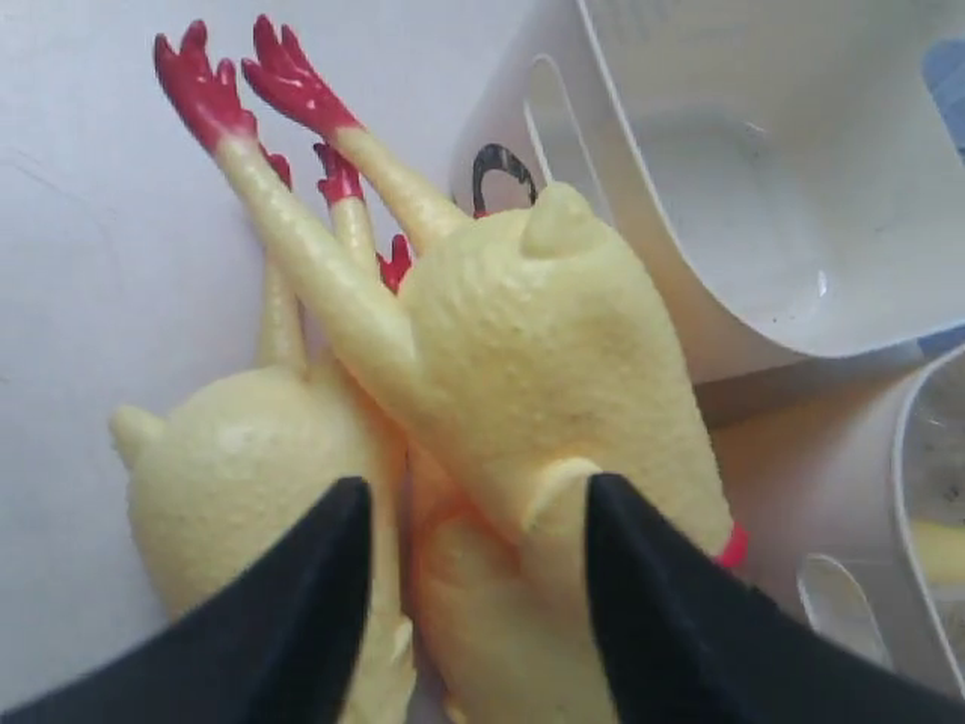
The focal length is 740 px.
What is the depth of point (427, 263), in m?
0.20
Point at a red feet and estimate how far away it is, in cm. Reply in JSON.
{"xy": [202, 97], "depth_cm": 21.9}
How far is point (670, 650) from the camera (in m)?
0.08
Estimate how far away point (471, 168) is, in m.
0.33
